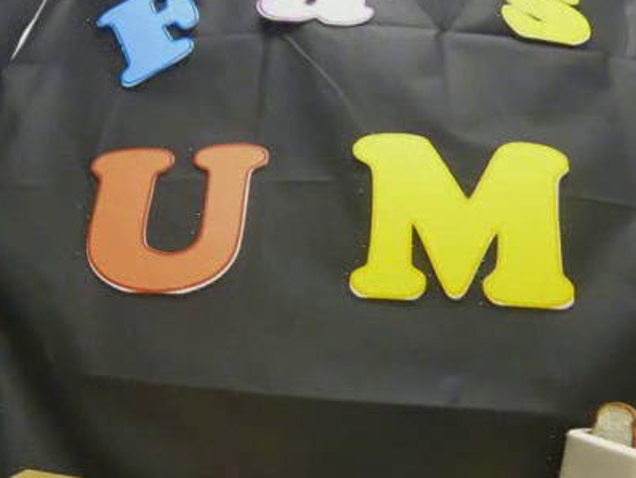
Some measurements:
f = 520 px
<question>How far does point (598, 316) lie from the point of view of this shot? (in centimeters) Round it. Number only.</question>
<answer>68</answer>
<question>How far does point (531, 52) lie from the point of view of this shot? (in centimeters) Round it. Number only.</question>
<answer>84</answer>
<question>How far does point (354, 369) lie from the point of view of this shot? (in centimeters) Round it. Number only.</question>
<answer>66</answer>
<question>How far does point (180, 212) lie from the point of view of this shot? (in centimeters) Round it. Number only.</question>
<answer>76</answer>
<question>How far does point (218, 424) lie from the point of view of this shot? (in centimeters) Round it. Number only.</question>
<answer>64</answer>
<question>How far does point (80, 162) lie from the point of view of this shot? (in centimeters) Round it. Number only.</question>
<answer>81</answer>
